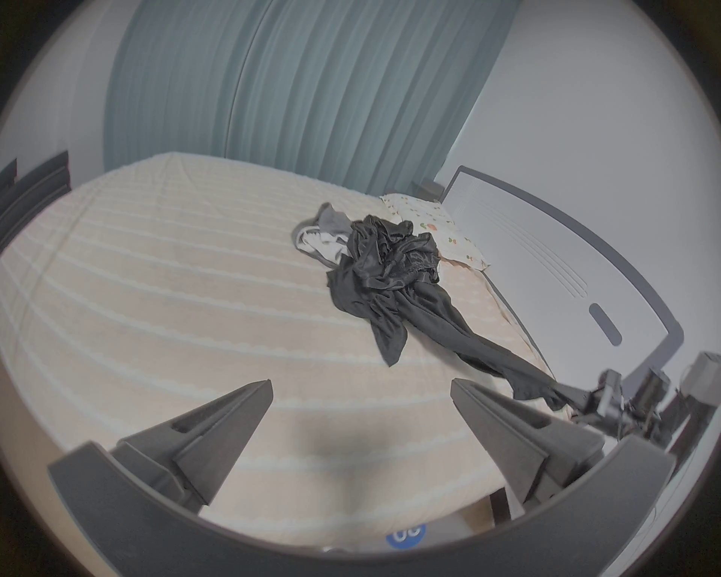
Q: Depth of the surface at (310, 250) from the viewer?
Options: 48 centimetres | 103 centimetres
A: 48 centimetres
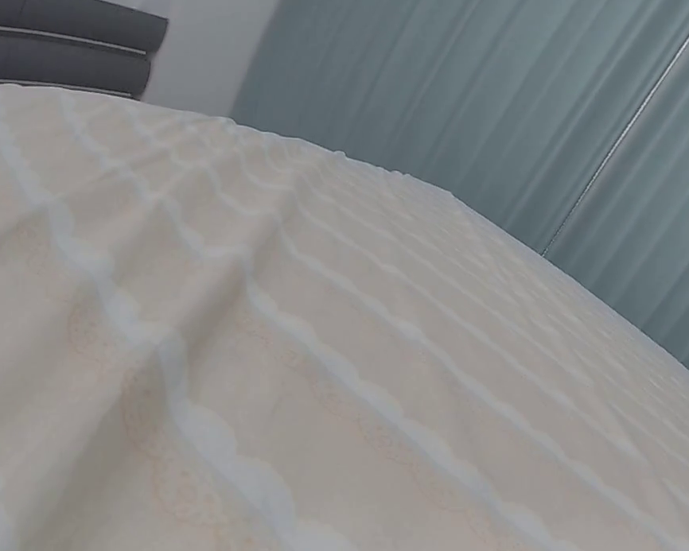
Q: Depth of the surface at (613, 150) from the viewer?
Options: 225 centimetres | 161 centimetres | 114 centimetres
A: 114 centimetres
